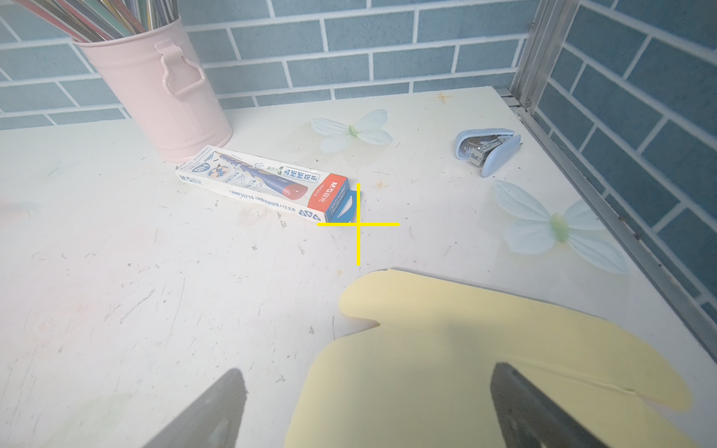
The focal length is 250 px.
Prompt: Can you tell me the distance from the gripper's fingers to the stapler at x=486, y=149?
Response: 9 inches

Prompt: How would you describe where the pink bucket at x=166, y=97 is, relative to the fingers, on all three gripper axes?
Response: left by 8 inches, up by 3 inches, forward by 9 inches

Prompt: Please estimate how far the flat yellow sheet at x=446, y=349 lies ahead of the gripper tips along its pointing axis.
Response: 2 inches

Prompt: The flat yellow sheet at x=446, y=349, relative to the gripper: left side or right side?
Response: right

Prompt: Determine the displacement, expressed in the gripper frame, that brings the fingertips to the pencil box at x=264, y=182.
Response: left by 4 inches, up by 1 inch, forward by 7 inches

